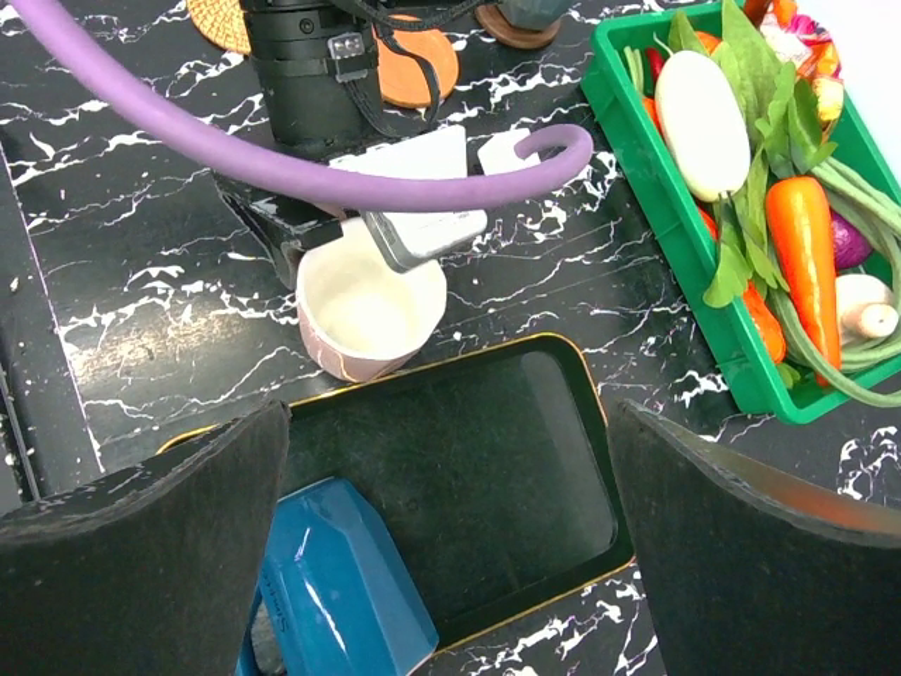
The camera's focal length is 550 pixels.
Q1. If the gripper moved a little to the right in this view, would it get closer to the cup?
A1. no

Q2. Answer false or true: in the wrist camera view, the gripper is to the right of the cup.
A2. true

